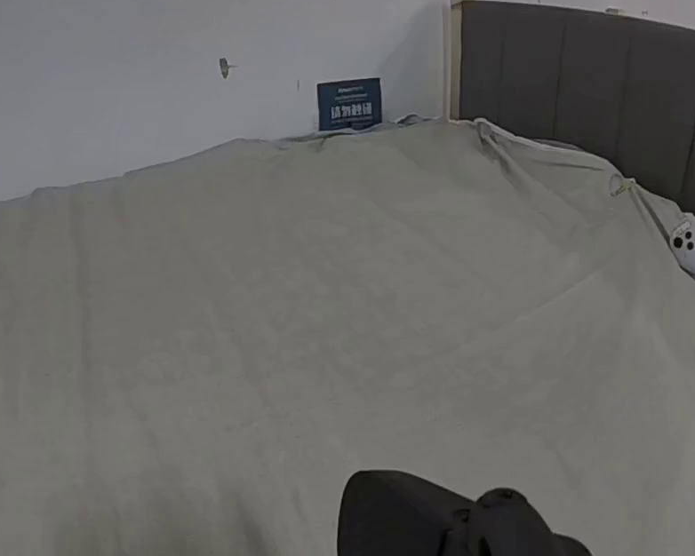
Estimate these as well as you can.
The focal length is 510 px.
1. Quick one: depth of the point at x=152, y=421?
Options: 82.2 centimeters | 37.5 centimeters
37.5 centimeters
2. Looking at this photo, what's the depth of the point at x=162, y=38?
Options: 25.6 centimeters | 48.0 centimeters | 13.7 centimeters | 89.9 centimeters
89.9 centimeters
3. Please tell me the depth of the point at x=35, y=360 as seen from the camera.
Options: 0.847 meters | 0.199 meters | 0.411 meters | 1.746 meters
0.411 meters
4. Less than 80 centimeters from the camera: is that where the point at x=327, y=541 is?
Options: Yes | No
Yes
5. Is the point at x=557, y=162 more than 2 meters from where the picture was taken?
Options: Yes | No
No
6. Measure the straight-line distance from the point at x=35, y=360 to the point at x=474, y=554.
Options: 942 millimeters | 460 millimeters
460 millimeters
